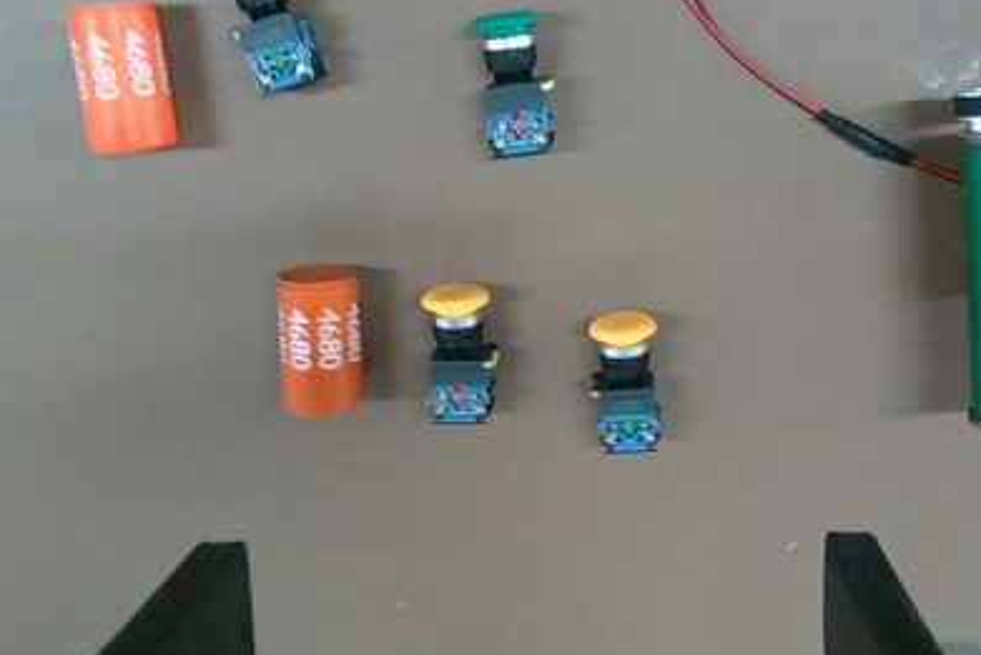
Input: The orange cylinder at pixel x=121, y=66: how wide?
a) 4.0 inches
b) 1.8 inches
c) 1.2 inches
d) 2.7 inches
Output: b
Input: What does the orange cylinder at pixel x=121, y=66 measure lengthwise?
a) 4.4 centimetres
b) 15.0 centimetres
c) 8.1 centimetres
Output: c
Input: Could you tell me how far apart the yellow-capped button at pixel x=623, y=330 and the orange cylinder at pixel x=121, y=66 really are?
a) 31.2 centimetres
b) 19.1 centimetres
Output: a
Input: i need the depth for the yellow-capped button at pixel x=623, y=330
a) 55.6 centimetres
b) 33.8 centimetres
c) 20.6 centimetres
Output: a
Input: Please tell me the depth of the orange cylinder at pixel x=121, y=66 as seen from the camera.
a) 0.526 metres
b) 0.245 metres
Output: a
